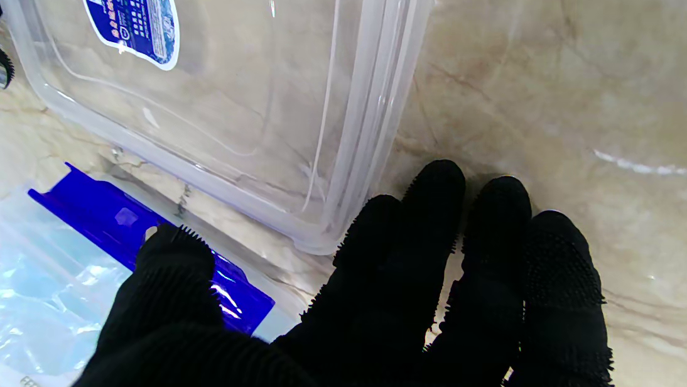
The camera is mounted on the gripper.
> I need to know which is nearer the camera, the clasp @ (103, 217) or the lid @ (242, 87). Tell me briefly.
Looks like the lid.
> I need the actual distance from the clasp @ (103, 217) to the lid @ (242, 87), not the on-screen one. Tell me briefly.
Just about 4.8 in.
> How much distance separates the camera from the point at (637, 40)? Tell me briefly.
Somewhere near 3.0 in.
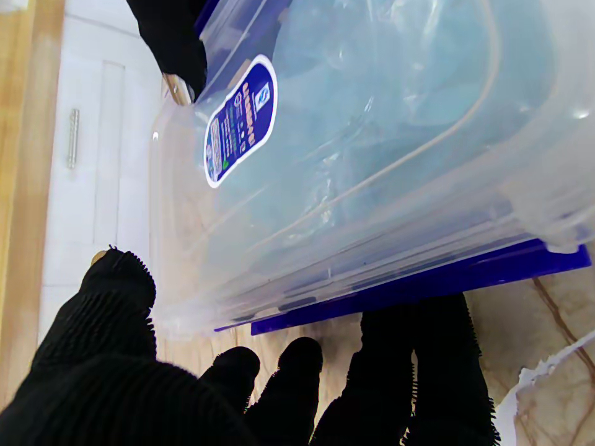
> I need to know which is nearer the camera, the point at (556, 311) or the point at (349, 325). Tell me briefly.
Looks like the point at (556, 311).
> I need the actual distance from the point at (170, 352) to the point at (20, 323), not the on-screen one. Tell me briefly.
Just about 6.6 in.
> How much distance separates the camera from the point at (132, 53)? Tell me briefly.
Somewhere near 18.4 in.
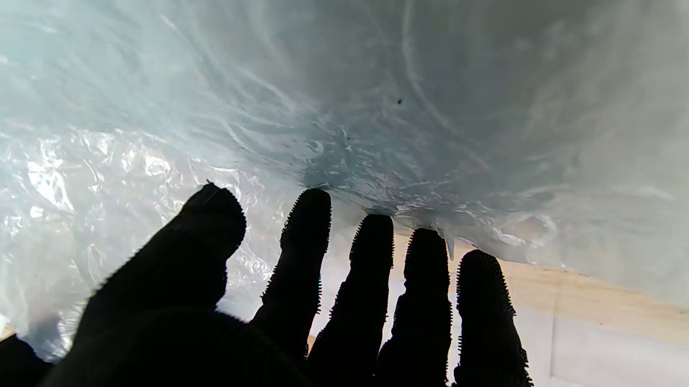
> I need to know which is nearer the camera, the point at (559, 287) or the point at (587, 368). Tell me briefly.
Looks like the point at (559, 287).
> I need the actual distance from the point at (587, 368) to the point at (579, 288), not the on-screen one. Tell me briefly.
Just about 8.6 in.
> How much distance separates the camera from the point at (623, 303)? Tell me briefly.
Somewhere near 7.7 in.
